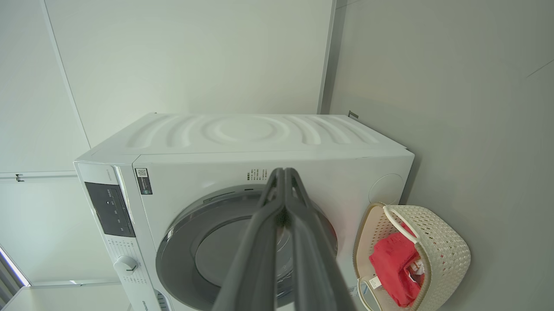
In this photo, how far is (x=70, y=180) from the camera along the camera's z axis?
0.907m

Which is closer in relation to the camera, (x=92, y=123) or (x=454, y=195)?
(x=454, y=195)

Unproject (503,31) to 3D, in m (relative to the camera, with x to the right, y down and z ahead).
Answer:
(0.301, -0.187, 0.261)

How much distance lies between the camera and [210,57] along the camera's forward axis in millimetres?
819

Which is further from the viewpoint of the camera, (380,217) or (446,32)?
(380,217)

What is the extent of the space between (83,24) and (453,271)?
4.101 feet

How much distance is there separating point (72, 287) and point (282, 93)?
1.530 m

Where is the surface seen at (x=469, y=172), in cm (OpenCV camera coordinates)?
(34.2, -0.1, 36.9)

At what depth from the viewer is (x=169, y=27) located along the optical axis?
0.757 metres

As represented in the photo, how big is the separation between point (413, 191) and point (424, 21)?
1.166 feet

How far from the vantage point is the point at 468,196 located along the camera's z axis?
372 mm

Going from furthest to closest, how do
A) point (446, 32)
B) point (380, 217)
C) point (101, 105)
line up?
point (101, 105), point (380, 217), point (446, 32)

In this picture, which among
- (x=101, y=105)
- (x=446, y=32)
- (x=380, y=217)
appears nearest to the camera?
(x=446, y=32)

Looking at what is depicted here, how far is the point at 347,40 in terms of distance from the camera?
0.739 meters

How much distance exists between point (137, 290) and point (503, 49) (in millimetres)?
818

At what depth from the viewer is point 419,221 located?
1.268ft

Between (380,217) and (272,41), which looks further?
(272,41)

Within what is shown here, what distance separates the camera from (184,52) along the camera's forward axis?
79.8 centimetres

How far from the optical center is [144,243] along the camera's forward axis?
44.2 centimetres

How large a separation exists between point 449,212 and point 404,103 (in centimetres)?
26.8

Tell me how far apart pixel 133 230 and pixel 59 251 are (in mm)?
1059

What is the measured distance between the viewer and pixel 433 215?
0.409 meters

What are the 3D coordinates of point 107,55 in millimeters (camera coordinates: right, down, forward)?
(-619, -430, 760)
